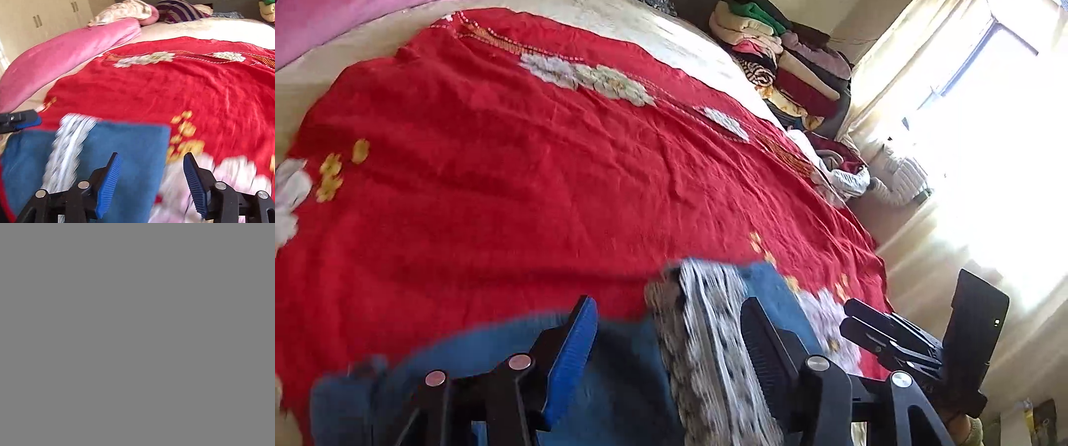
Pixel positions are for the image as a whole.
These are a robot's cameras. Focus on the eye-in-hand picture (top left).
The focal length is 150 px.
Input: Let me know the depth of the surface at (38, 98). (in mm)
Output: 555mm.
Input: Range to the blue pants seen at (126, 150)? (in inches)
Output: 6.8in.
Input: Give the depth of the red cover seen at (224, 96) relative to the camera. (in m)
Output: 0.241m.
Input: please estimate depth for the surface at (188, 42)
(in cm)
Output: 53.2cm.
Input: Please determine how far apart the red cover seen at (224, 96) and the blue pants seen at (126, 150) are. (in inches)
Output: 7.8in.
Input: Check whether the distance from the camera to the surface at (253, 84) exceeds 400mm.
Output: Nope.
